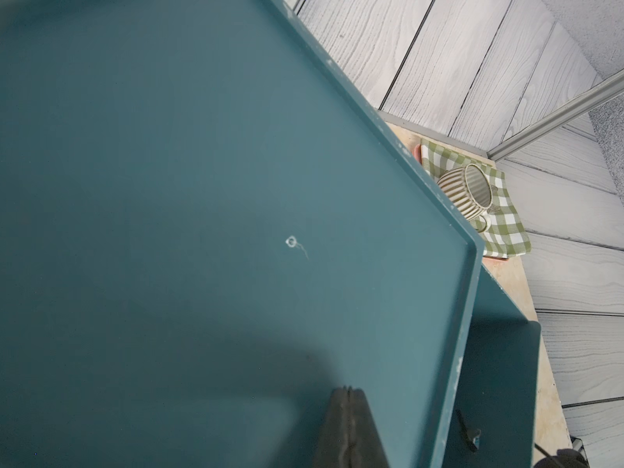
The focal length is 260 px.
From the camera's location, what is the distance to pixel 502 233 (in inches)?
22.86

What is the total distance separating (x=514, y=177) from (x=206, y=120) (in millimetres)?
826

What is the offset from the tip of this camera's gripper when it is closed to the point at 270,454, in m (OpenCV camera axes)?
(-0.020, 0.009, -0.017)

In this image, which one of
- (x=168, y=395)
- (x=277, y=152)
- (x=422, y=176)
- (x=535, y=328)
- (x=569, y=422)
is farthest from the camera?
(x=569, y=422)

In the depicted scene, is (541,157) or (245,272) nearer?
(245,272)

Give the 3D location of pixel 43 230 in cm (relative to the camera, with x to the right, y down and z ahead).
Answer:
(-6.3, -0.1, 6.8)

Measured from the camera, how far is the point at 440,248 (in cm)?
14.0

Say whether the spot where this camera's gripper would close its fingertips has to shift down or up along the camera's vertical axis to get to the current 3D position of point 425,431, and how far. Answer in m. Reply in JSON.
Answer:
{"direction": "down", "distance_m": 0.025}

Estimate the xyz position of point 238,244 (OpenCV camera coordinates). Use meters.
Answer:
(-0.024, 0.003, 0.089)

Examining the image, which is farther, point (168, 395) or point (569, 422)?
point (569, 422)

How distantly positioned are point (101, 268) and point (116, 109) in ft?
0.146

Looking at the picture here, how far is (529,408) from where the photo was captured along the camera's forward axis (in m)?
0.153

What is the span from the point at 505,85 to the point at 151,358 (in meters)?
0.755

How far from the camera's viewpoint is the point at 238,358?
0.077 m

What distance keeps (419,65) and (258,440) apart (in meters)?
0.575

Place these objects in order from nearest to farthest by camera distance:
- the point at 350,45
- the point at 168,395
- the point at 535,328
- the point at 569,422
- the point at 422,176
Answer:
the point at 168,395
the point at 422,176
the point at 535,328
the point at 350,45
the point at 569,422

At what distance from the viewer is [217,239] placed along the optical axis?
3.37 inches

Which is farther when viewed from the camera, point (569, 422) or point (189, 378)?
point (569, 422)

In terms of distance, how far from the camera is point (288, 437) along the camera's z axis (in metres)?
0.081

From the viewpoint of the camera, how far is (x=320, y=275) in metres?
0.103

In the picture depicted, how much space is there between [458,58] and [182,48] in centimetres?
56.2

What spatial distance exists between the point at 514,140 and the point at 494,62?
0.813ft

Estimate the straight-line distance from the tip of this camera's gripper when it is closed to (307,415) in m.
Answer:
0.013

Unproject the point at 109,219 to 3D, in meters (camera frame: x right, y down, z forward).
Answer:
(-0.053, -0.003, 0.074)

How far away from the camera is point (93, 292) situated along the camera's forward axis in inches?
2.67

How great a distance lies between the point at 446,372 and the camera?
115mm

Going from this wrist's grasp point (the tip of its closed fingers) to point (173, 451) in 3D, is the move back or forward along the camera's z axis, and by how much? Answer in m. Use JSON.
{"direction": "back", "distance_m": 0.029}
